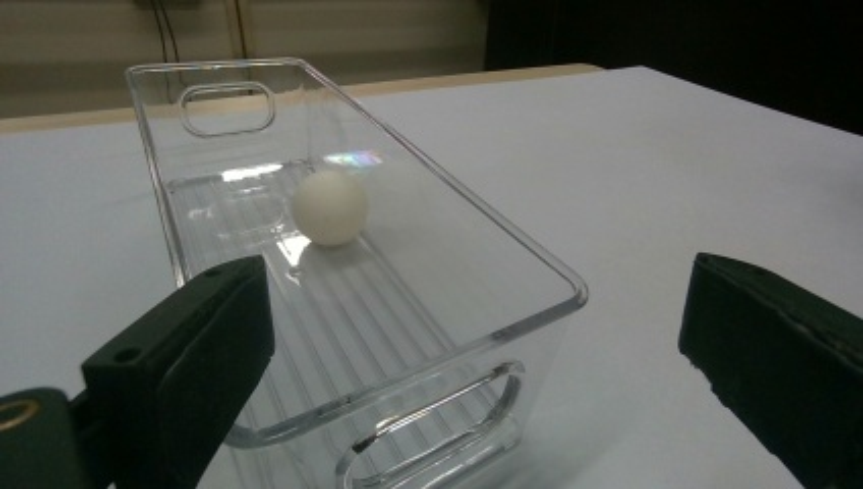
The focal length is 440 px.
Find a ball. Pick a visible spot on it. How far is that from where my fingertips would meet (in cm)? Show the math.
Where the fingertips would meet: at (469, 274), depth ≈ 11.4 cm
Ball: at (328, 200), depth ≈ 23.2 cm
Forward = object depth − fingertip depth = 23.2 − 11.4 = 11.8 cm
Right of the fingertips ≈ -6.4 cm
Down from the fingertips ≈ -3.1 cm
Distance = √(forward² + right² + down²) = √(11.8² + (-6.4)² + (-3.1)²) = 13.8 cm
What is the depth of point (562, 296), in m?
0.135
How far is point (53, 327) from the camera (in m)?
0.192
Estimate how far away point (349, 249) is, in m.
0.252
